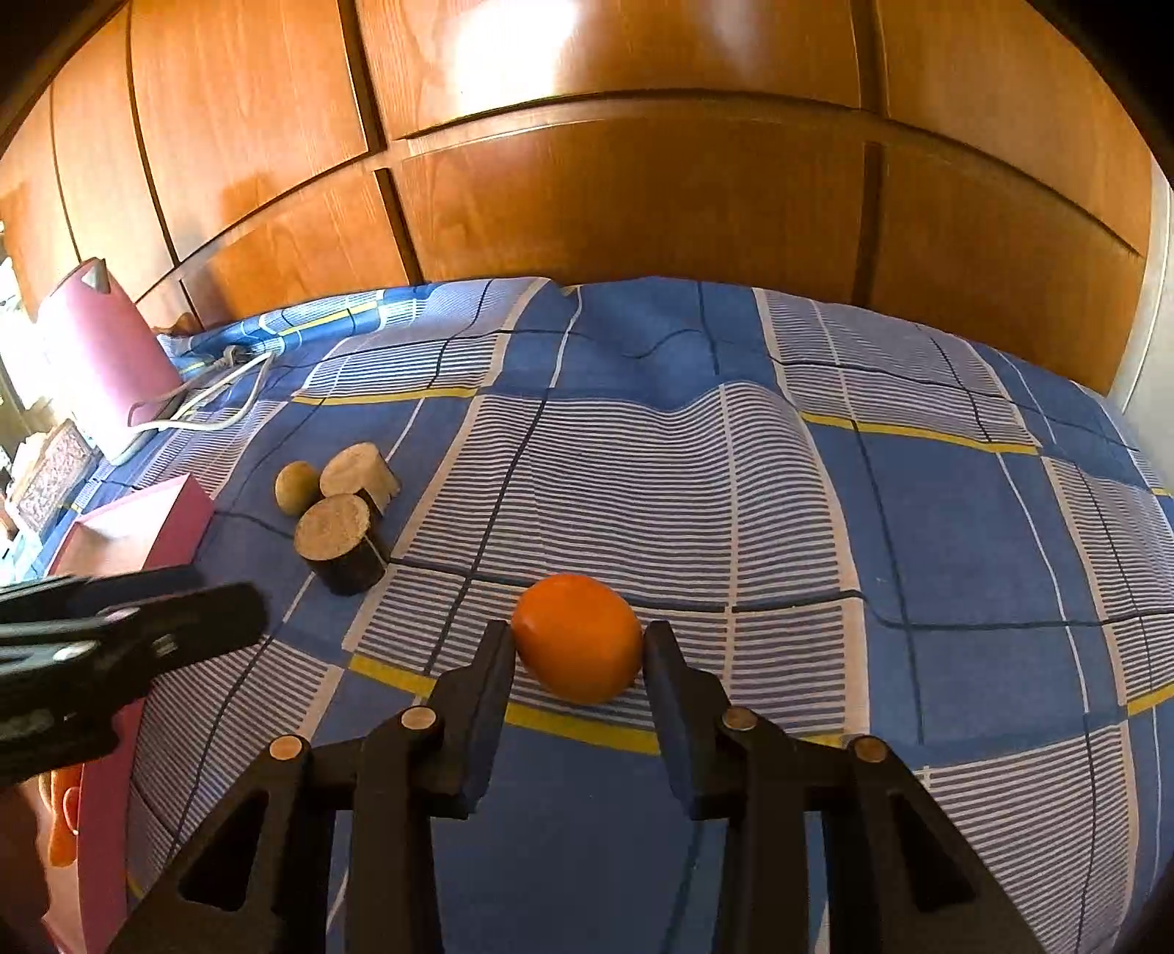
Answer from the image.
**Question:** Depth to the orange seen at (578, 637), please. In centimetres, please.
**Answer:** ~11.4 centimetres

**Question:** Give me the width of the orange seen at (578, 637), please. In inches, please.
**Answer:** ~1.5 inches

